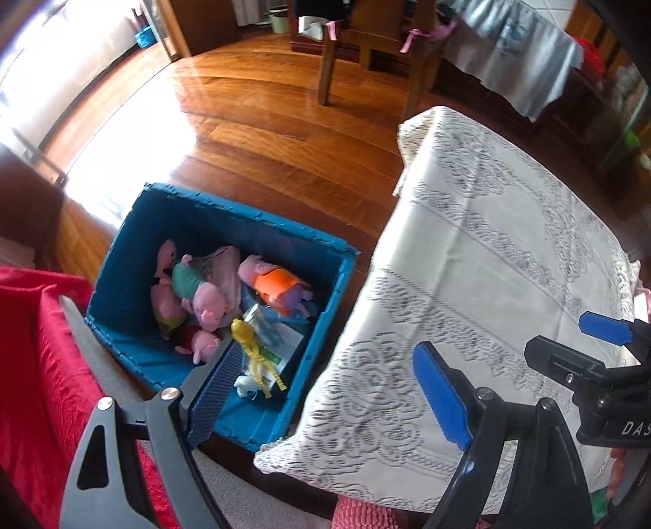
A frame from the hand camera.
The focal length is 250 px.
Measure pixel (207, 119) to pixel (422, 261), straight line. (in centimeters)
123.6 centimeters
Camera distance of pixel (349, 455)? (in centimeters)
20.5 centimeters
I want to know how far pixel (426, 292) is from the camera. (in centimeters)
24.6 centimeters
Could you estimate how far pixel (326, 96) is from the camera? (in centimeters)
90.1 centimeters
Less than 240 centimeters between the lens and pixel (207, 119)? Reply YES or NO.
YES
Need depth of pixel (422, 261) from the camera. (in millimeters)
254 millimeters
